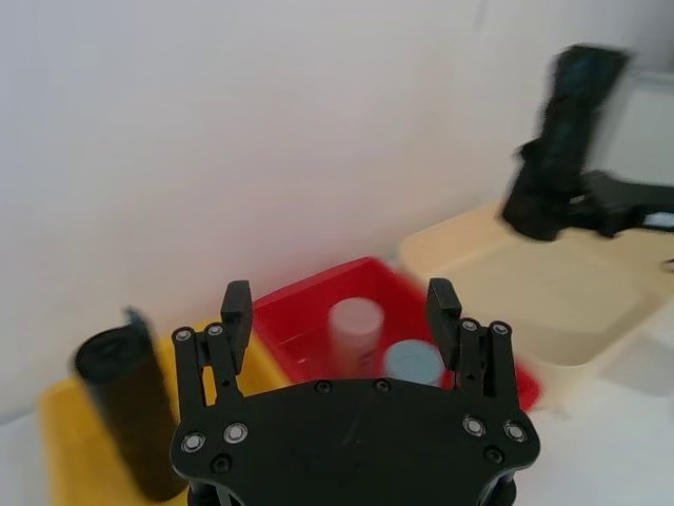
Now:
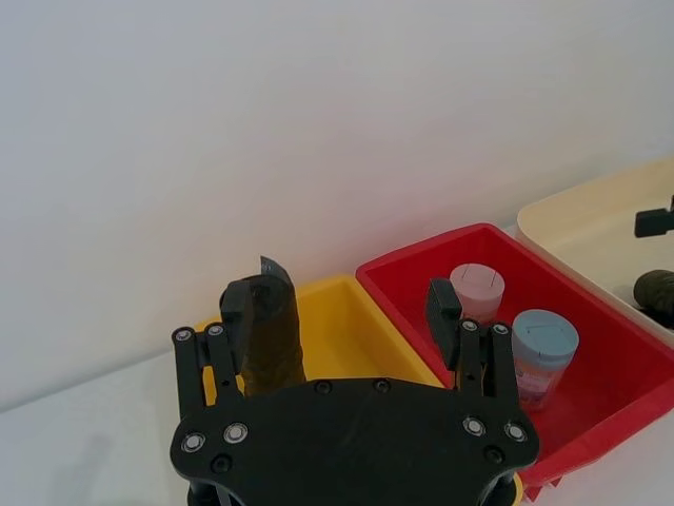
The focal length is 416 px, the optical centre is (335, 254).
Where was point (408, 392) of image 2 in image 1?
on the gripper
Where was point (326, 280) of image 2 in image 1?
hidden
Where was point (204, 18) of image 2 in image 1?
out of view
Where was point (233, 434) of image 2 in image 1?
on the gripper
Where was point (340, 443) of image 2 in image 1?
on the gripper
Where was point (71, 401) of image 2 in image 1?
out of view
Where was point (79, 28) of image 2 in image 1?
out of view
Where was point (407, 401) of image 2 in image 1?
on the gripper
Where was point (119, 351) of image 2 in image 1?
out of view
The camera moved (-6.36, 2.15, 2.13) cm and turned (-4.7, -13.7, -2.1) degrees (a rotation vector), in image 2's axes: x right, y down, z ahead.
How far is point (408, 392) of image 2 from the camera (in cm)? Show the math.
In image 1: it moves with the camera, so can't triangulate
Estimated depth: about 11.5 cm
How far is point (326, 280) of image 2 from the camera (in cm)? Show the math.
In image 1: hidden, so can't triangulate
Estimated depth: about 43.3 cm
